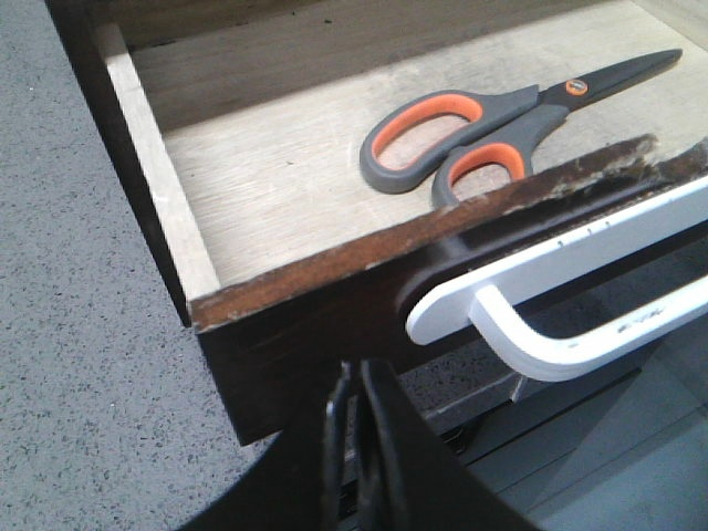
How far back from the lens is the surface at <127, 261>?
14.5 inches
Depth reading at the open drawer at <298, 320>?
5.2 inches
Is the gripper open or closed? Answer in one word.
Closed
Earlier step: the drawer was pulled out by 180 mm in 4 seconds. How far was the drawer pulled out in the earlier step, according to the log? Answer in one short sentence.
The drawer was pulled out by 180 mm.
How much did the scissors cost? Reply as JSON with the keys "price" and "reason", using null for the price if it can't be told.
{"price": null, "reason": "The photo doesn't show what the scissors cost."}
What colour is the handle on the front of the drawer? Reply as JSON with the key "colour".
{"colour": "white"}
Looking at this photo, what's the depth of the scissors at <487, 127>?
10.4 inches
